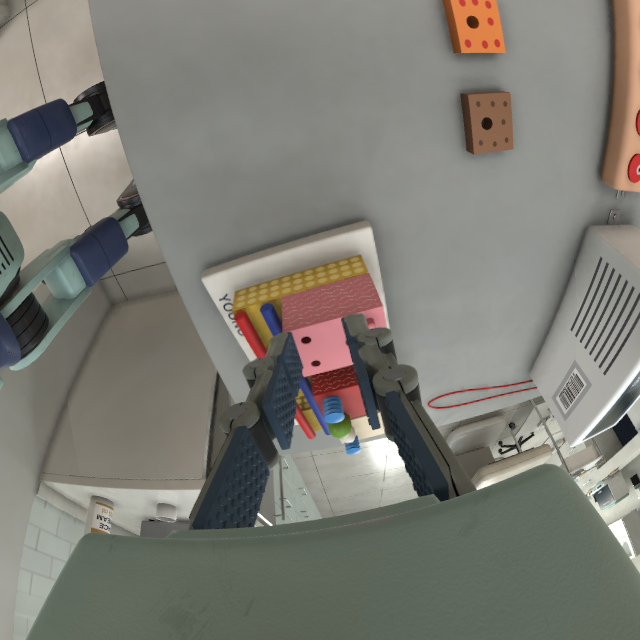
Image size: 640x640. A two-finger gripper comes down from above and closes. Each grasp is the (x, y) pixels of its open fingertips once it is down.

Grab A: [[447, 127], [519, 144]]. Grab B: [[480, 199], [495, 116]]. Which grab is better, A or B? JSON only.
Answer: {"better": "A", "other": "finger_hits_object"}

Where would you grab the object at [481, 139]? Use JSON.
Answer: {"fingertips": [[453, 125], [515, 119]]}

